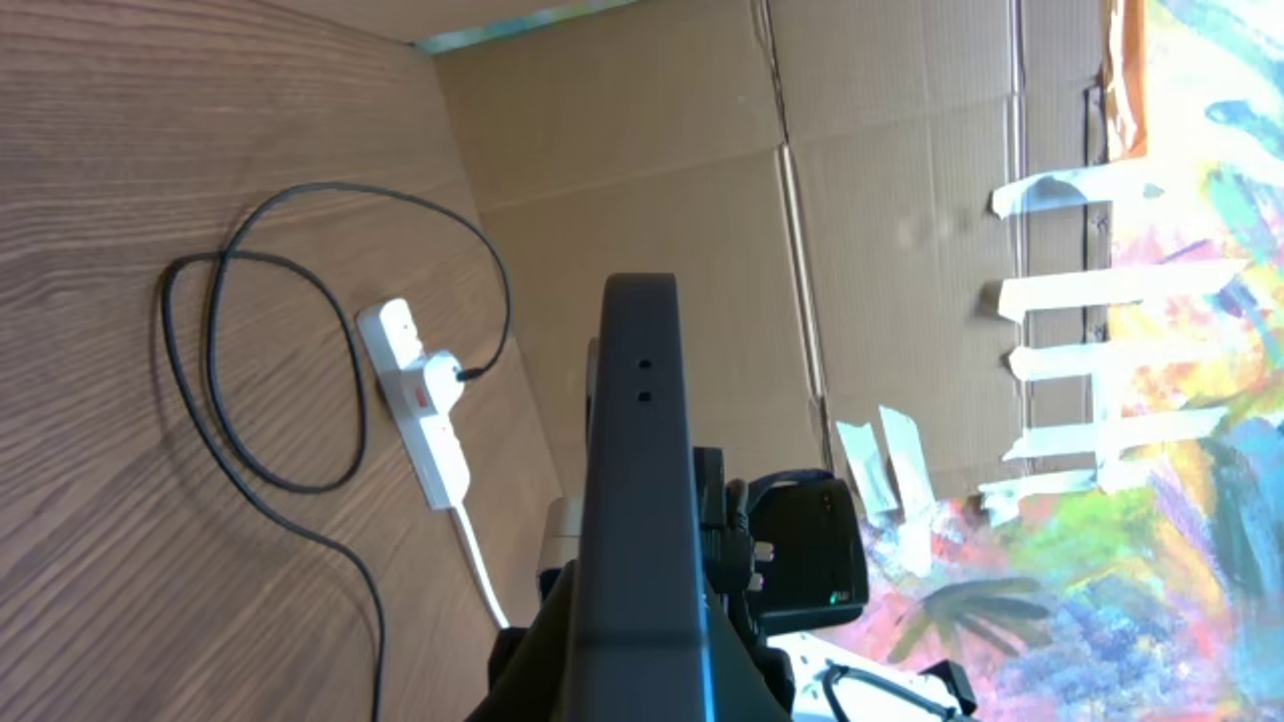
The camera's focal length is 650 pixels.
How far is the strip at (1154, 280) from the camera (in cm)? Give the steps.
Physical size: about 32.9 cm
Endpoints: (1000, 302), (1243, 268)
Size in pixels = sqrt((1243 - 1000)^2 + (302 - 268)^2) = 245 px
Distance from the camera = focal length * physical size / size in pixels = 650 * 32.9 / 245 = 87.3 cm
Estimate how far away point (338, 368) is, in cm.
53.0
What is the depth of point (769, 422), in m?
1.013
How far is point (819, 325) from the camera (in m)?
0.958
